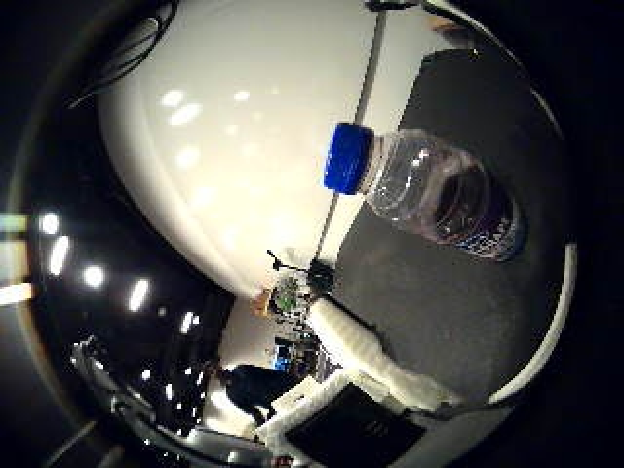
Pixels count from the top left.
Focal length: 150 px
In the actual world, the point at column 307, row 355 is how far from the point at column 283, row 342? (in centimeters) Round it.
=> ~94 centimeters
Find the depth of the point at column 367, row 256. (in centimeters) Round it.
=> ~50 centimeters
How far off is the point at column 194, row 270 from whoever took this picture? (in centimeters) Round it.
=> ~402 centimeters
